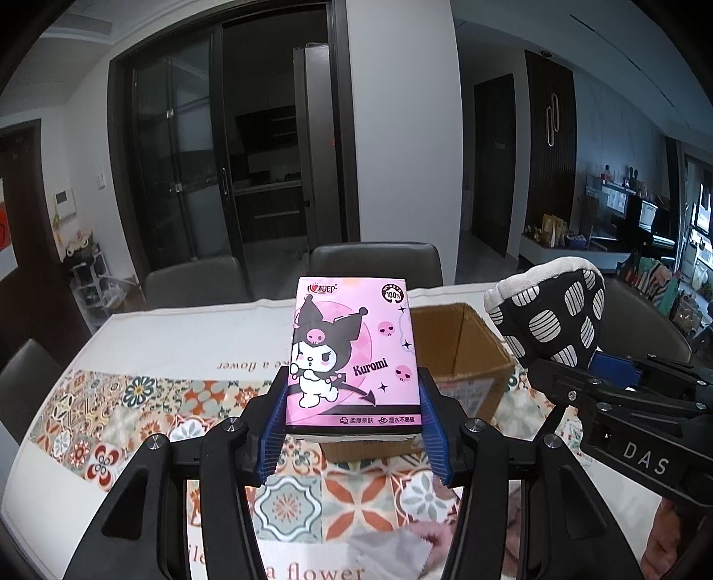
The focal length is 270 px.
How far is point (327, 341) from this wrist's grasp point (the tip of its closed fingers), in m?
0.037

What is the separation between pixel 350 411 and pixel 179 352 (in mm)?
618

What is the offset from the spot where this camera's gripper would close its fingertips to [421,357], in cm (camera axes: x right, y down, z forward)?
(10.9, 5.1, 29.1)

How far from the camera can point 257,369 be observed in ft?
1.637

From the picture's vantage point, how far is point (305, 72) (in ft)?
3.762

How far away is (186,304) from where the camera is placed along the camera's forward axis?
28.80 inches

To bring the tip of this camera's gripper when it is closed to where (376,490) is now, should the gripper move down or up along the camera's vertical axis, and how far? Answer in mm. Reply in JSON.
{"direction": "down", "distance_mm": 205}

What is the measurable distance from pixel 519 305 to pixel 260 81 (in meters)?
3.806

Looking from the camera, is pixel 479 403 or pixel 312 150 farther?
pixel 312 150

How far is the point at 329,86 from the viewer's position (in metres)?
1.136

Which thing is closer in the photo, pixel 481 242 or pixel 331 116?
pixel 331 116

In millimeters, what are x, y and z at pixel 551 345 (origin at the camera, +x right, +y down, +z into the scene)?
(104, 22, 115)

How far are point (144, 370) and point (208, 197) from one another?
1285 millimetres

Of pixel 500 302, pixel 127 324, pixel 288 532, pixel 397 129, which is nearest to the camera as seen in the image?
pixel 500 302

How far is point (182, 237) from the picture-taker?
151.5 centimetres

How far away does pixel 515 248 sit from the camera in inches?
96.65

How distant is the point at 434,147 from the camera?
4.042 feet

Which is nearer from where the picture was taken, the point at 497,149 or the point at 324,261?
the point at 324,261

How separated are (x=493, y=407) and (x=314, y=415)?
29.9 centimetres

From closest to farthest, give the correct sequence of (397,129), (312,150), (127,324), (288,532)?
(288,532), (127,324), (397,129), (312,150)

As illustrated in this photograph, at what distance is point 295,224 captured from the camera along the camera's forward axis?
330.0 centimetres

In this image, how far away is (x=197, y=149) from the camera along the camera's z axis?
123.8cm

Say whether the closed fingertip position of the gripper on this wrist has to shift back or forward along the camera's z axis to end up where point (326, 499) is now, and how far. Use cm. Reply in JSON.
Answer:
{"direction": "forward", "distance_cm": 15.3}

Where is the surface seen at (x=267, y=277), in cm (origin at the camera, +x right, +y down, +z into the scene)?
(-81.1, -24.7, 250.3)

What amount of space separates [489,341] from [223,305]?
672 millimetres

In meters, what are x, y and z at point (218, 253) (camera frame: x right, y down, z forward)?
(-0.877, -0.327, 1.613)

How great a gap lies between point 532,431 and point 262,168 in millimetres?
3792
